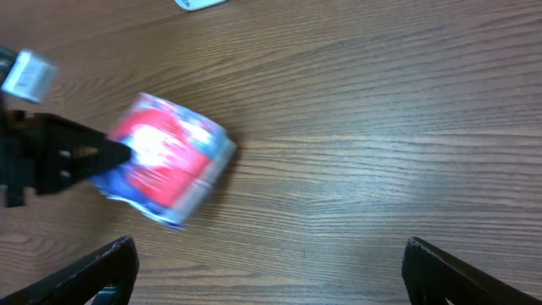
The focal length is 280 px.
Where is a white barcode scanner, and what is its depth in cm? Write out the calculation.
Pixel: (29, 70)
Opposite edges: (16, 97), (32, 50)
Apparent span = √((32 - 16)² + (97 - 50)²) = 50 px
Actual span ≈ 4.2 cm
Distance = focal length · actual span / apparent span = 280 · 4.2 / 50 = 23.5 cm
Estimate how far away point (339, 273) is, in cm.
29.2
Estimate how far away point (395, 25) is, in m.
0.32
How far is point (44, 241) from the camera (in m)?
0.47
